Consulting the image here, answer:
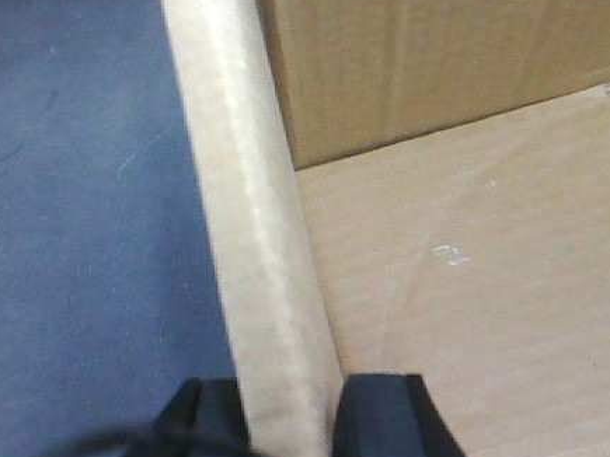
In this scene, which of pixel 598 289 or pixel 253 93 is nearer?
pixel 253 93

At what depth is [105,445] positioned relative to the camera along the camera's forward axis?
0.38 m

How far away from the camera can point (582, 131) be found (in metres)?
0.33

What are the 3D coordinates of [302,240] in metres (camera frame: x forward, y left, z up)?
(0.122, 0.001, -0.002)

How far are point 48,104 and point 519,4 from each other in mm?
489

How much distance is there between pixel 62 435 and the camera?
0.45 metres

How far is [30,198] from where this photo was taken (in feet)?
1.90

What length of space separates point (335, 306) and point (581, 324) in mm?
101

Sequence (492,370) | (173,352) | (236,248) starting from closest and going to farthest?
1. (236,248)
2. (492,370)
3. (173,352)

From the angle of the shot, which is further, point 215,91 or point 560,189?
point 560,189

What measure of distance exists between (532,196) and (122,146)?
1.290ft

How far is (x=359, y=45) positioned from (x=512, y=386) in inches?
5.77

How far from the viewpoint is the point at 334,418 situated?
0.10 m

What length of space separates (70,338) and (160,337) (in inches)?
2.60

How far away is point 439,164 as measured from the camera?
0.32 m

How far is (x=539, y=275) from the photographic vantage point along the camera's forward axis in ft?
0.98

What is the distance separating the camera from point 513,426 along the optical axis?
27.2cm

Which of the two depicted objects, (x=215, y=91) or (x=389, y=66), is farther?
(x=389, y=66)

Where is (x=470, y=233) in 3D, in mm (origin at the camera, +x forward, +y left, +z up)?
(306, -73, -2)

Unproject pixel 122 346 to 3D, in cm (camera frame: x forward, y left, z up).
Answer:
(49.0, 12.9, -8.4)

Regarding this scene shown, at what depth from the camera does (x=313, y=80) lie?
274 millimetres

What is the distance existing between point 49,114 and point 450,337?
0.48 m

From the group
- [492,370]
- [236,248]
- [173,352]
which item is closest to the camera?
[236,248]
